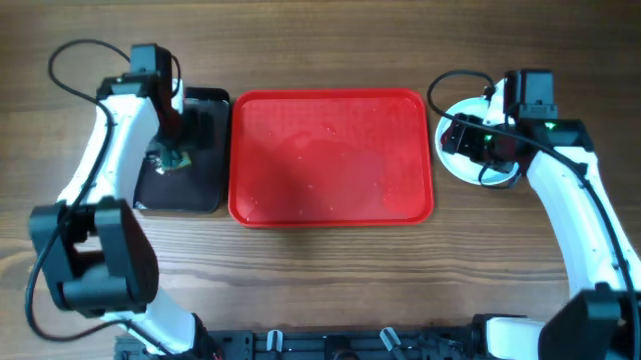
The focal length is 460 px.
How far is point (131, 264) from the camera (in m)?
0.45
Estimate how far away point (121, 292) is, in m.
0.46
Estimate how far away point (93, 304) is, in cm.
47.1
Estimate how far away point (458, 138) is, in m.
0.73
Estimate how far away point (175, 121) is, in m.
0.71
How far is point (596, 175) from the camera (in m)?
0.50
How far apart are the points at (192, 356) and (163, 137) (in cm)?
33.6
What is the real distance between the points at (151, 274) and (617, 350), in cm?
47.4
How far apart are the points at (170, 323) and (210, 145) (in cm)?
30.9
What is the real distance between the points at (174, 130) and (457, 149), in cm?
44.3
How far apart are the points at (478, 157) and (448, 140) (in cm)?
5.4
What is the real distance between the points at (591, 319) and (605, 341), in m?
0.03
